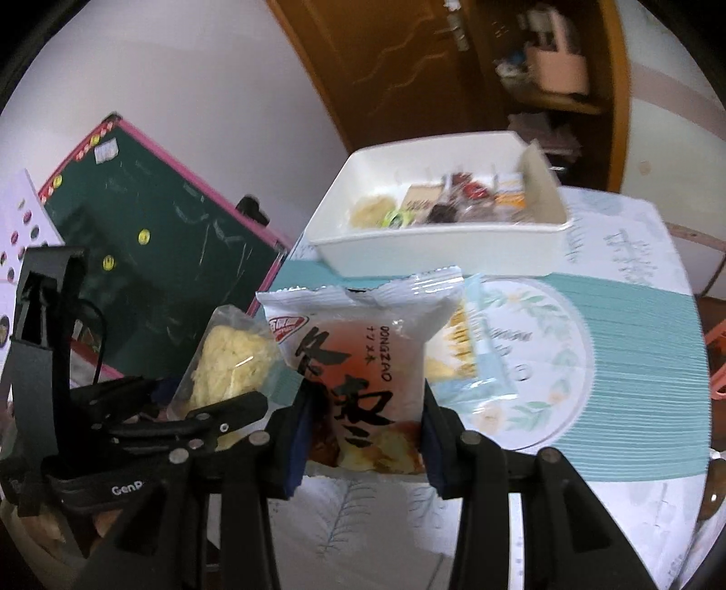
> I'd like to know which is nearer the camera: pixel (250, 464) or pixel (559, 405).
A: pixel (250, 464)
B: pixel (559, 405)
A
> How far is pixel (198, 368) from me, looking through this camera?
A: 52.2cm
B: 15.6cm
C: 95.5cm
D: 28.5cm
B
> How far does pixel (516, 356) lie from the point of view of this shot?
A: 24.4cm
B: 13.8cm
A
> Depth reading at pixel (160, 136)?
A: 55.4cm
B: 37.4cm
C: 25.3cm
A
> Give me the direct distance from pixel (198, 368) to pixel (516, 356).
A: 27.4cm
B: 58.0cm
A
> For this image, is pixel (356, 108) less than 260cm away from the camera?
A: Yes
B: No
A
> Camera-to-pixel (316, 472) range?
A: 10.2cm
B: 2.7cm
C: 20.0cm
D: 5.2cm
A
